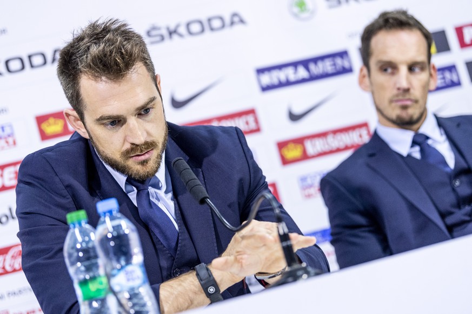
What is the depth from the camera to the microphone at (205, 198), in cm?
406.6
